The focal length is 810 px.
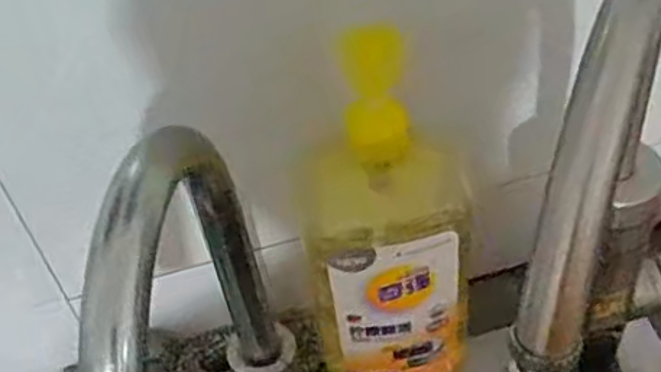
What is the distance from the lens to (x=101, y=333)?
26.3cm

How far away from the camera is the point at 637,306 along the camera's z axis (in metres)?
0.525

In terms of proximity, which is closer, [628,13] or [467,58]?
[628,13]

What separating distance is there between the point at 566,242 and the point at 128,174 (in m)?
0.156

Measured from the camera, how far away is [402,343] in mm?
531

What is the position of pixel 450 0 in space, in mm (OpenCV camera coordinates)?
(70, -108, 477)

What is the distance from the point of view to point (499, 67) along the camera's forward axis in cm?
47.8

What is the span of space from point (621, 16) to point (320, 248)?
23.6cm

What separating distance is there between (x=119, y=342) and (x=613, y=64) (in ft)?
0.613

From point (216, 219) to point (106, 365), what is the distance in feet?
0.487

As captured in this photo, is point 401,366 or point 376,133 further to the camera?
point 401,366

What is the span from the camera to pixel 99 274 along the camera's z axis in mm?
267

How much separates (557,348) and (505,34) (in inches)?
9.82

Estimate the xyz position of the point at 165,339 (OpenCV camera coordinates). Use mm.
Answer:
(-116, 108, 569)

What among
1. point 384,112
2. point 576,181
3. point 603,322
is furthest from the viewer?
point 603,322

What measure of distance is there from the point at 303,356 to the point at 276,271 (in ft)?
0.216

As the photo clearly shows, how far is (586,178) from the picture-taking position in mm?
258

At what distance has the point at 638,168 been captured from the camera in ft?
1.454

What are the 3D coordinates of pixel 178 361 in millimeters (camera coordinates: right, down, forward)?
(-108, 124, 572)

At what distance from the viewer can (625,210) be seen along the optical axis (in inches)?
17.63

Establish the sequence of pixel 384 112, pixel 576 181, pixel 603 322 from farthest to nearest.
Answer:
1. pixel 603 322
2. pixel 384 112
3. pixel 576 181

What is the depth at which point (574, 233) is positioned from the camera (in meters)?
0.261

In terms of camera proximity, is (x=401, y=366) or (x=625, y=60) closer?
(x=625, y=60)
